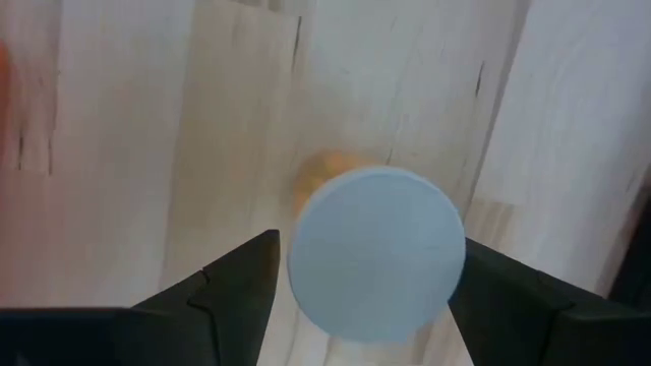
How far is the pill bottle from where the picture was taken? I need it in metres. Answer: 0.080
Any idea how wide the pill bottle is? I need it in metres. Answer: 0.044
